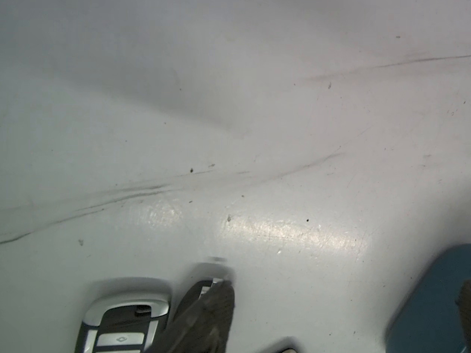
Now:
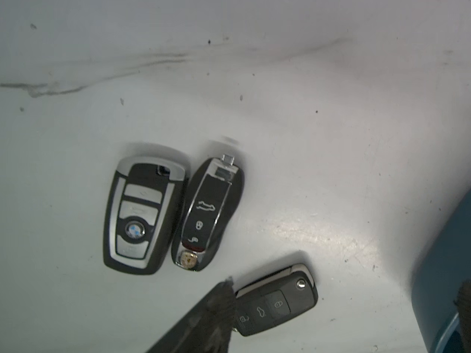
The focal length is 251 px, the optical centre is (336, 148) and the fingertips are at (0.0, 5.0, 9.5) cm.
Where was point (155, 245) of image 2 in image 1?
out of view
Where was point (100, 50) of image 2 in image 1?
[46, 193]
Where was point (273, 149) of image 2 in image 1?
[263, 259]
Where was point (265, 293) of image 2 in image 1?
out of view
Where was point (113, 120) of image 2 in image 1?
[71, 263]
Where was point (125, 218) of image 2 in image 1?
out of view
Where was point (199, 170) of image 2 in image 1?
[186, 297]
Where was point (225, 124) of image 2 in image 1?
[211, 245]
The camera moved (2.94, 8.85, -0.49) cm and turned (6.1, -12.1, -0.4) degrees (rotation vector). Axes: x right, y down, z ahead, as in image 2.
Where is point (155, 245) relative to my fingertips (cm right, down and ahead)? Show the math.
In image 1: out of view, so can't triangulate
Depth by eye: about 16.0 cm
Right of the camera: about -11.6 cm
Down from the camera: about 5.9 cm
Offset = (right, down, depth) - fingertips = (-11.6, 5.9, 16.0) - (0.0, 5.0, 9.5) = (-11.6, 0.9, 6.5) cm
Would the fingertips close on that exact spot? no
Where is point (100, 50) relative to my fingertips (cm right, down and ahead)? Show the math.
In image 1: (46, 193)
Lens distortion: small
With the camera's turn undone = (46, 193) rotated by (-6.1, 12.1, 0.4) degrees = (142, 209)
Parallax in y = 209 - 50 = 159 px
Pixels from centre = 209 - 148 = 61 px
Depth = (focal length * move down - pixels from centre * move ahead) / parallax = (251 * 8.85 - 61 * (-0.49)) / 159 = (2221.35 - (-29.89)) / 159 = 2251.24 / 159 = 14.2 cm
Right of the camera: about -13.4 cm
Down from the camera: about -5.2 cm
Offset = (right, down, depth) - fingertips = (-13.4, -5.2, 14.2) - (0.0, 5.0, 9.5) = (-13.4, -10.2, 4.7) cm
Would the fingertips close on that exact spot? no
